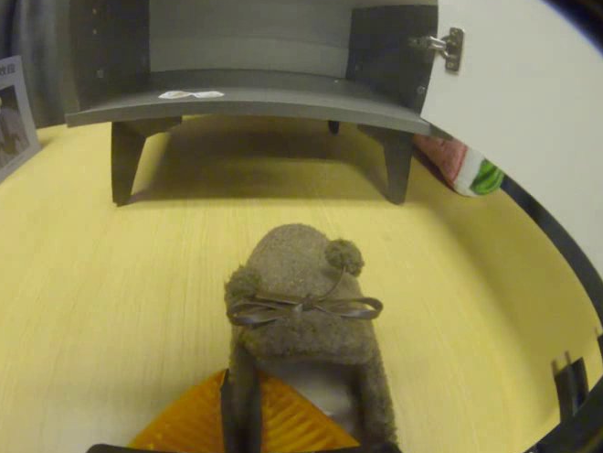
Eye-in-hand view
Seen from the camera, the point at (333, 196) lies at a depth of 36.3 cm.
In this photo, of the point at (110, 193) and the point at (192, 163), the one closer to the camera is the point at (110, 193).
A straight line from the point at (333, 196) to the point at (149, 413) would be 31.6 cm long.
Of the point at (382, 87) and the point at (149, 413), the more remote from the camera is the point at (382, 87).
The distance from the camera to the point at (490, 197) is 46.3 cm.
